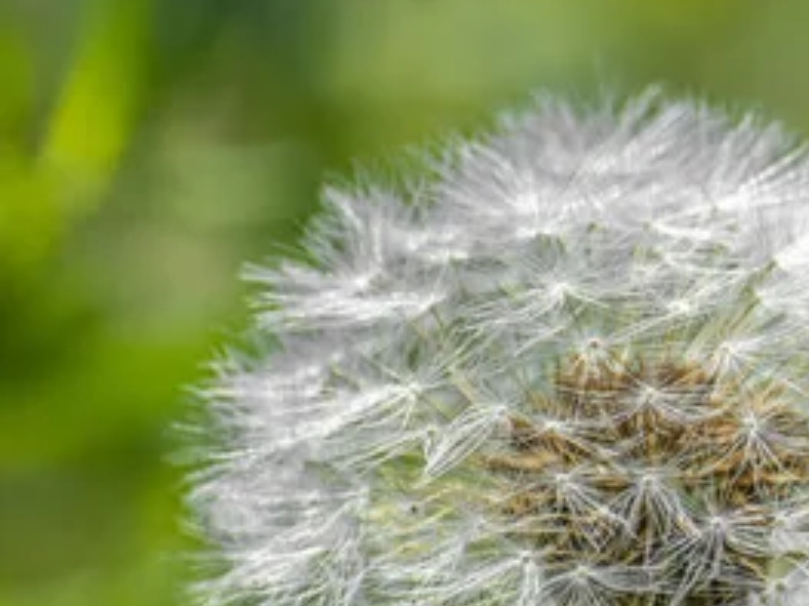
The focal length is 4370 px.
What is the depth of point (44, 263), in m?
0.304
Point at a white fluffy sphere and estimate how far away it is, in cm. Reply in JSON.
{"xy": [647, 487], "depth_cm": 21.3}
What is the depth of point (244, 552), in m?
0.226
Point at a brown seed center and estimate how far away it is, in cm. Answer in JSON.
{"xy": [653, 493], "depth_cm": 21.2}
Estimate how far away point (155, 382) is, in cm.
30.0
